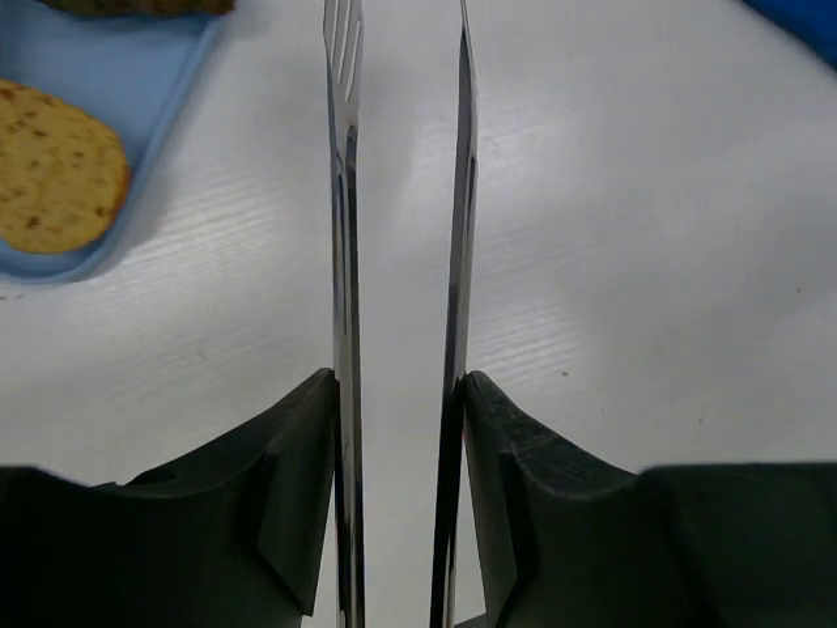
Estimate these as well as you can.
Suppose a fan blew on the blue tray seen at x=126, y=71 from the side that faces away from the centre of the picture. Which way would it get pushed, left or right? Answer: right
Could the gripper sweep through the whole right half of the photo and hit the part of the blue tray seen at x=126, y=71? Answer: no
